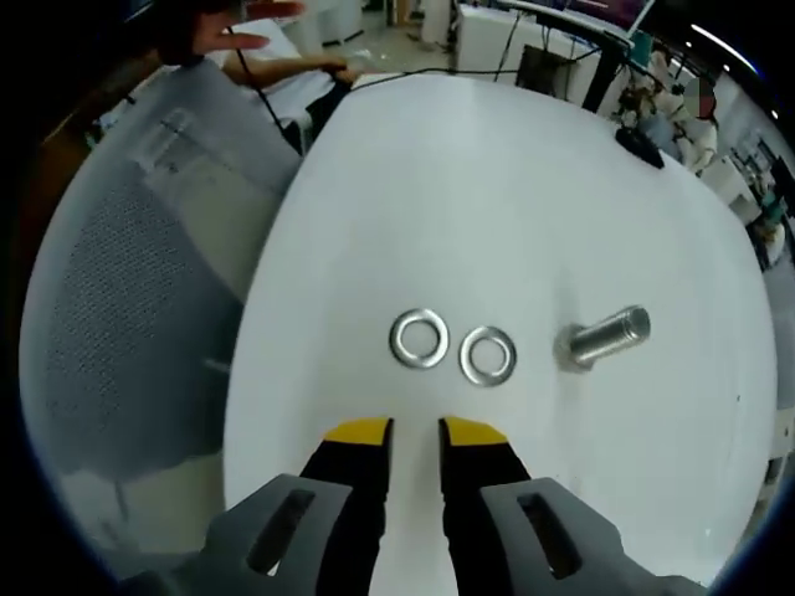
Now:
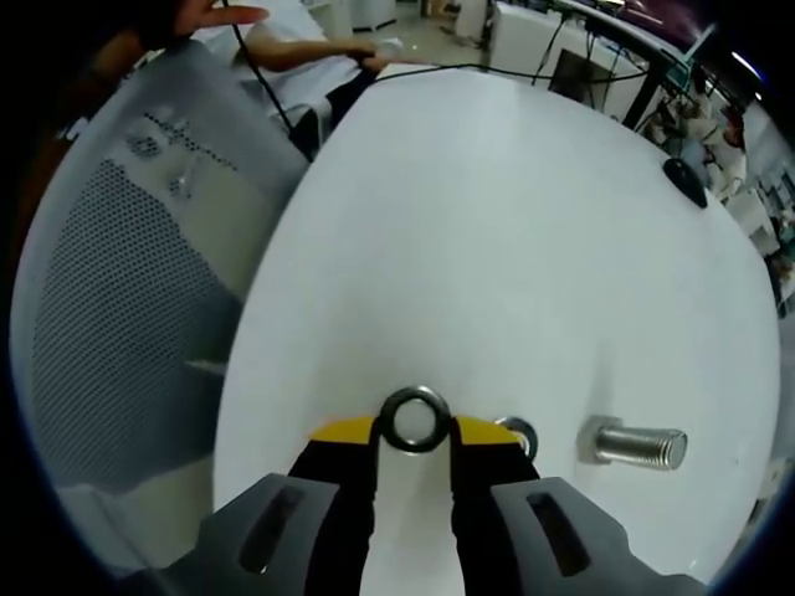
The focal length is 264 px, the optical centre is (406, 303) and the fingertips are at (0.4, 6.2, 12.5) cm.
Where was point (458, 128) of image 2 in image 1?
[426, 123]
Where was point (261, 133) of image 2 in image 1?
[263, 139]
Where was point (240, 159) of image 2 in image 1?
[243, 165]
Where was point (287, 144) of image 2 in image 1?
[284, 148]
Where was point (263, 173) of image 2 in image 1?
[265, 173]
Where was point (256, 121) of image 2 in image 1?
[260, 127]
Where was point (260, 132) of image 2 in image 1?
[262, 138]
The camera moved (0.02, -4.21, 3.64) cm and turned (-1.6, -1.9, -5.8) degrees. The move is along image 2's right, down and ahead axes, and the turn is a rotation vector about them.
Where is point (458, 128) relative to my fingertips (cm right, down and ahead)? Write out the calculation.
Match in image 1: (426, 123)
Lens distortion: too large to triangulate
Depth ≈ 18.8 cm
Right of the camera ≈ 4.5 cm
Down from the camera ≈ -15.1 cm
From the fingertips = (right, down, depth) - fingertips = (4.5, -15.1, 18.8) - (0.4, 6.2, 12.5) = (4.1, -21.3, 6.3) cm
Would the fingertips close on that exact spot? no
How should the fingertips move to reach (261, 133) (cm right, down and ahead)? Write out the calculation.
Match in image 1: (263, 139)
Lens distortion: large, but it mostly cancels out here
Without the rotation = (263, 139) rotated by (1.6, 1.9, 5.8) degrees = (289, 118)
Disparity in x = 289 - 261 = 28 px
Pixels from centre = 289 - 406 = -117 px
Depth = (focal length * move right - pixels from centre * move ahead) / disparity = (264 * 0.02 - (-117) * 3.64) / 28 = (5.28 - (-425.88)) / 28 = 431.16 / 28 = 15.4 cm
Right of the camera ≈ -11.6 cm
Down from the camera ≈ -13.5 cm
From the fingertips = (right, down, depth) - fingertips = (-11.6, -13.5, 15.4) - (0.4, 6.2, 12.5) = (-12.0, -19.7, 2.9) cm
Would the fingertips close on that exact spot? no
